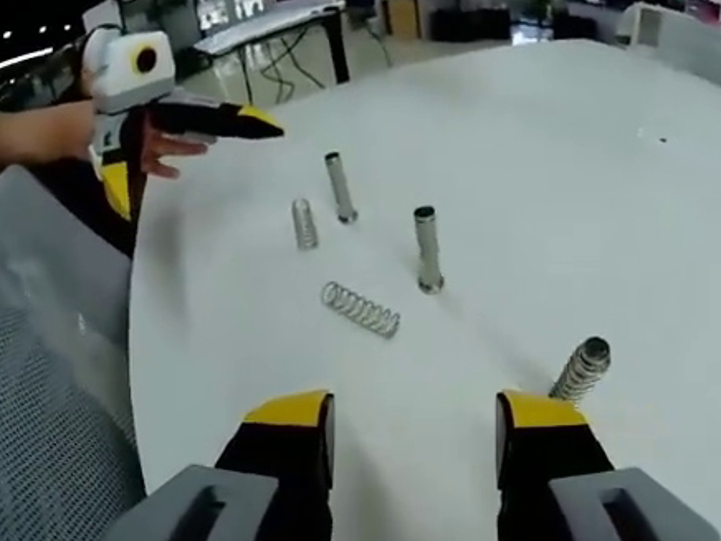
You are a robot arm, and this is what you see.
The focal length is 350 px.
Checking: how far is the spot at pixel 510,247 from my camera right now? No need to be exact.
0.23 meters.

I want to know how far the sprung pin at 579,371 is from the camera. No need to be exact.
0.11 meters.

What's the depth of the spot at pixel 495,497 in this frame? No need to be exact.
0.12 meters.

Which is the closer of the two, the spot at pixel 376,210 or the spot at pixel 662,325?
The spot at pixel 662,325.

How far do you reckon the spot at pixel 121,333 is from the sprung pin at 579,371? No need to be exact.
0.33 meters.

Estimate the camera's range to the spot at pixel 121,333. No need to be exact.
0.26 meters.

Quick one: depth of the spot at pixel 556,136? No need to be exact.
0.32 meters.

How far does the spot at pixel 118,275 lie from the point of view of this shot? No need to be exact.
0.29 meters.

